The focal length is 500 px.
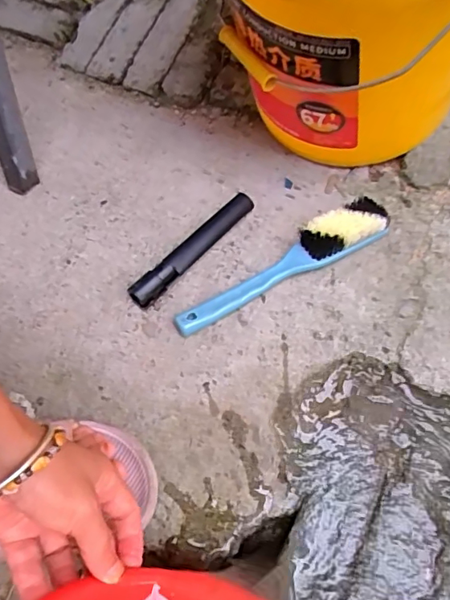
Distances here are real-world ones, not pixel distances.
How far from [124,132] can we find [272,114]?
190mm

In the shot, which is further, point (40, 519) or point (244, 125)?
point (244, 125)

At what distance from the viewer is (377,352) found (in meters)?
0.443

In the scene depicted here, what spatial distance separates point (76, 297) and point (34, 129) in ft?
0.838

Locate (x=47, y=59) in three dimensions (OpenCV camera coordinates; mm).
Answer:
(-236, -320, 673)

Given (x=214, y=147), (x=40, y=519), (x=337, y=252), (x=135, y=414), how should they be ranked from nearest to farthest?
(x=40, y=519)
(x=135, y=414)
(x=337, y=252)
(x=214, y=147)

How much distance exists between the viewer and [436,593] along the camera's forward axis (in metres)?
0.361

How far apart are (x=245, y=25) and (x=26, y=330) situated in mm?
345

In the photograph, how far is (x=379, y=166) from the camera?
54.3 centimetres

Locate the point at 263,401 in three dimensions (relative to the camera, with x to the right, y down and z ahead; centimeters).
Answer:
(3.5, 9.0, 43.6)

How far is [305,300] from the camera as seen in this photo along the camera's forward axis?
478 mm

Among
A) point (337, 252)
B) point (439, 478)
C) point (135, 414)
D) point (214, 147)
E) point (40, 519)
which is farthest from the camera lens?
point (214, 147)

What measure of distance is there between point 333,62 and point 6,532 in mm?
413

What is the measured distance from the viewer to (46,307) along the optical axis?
49.6 cm

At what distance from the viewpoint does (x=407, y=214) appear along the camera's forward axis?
20.21 inches

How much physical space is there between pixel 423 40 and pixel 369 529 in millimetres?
373

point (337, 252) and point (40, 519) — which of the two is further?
point (337, 252)

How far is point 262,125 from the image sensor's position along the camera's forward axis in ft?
1.914

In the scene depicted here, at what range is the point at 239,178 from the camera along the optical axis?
0.553m

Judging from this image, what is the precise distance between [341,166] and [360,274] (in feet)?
0.449

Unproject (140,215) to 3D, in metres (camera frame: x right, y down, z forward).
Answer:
(-0.091, -0.090, 0.539)

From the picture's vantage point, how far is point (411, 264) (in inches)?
19.05

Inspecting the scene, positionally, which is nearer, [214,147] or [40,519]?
[40,519]
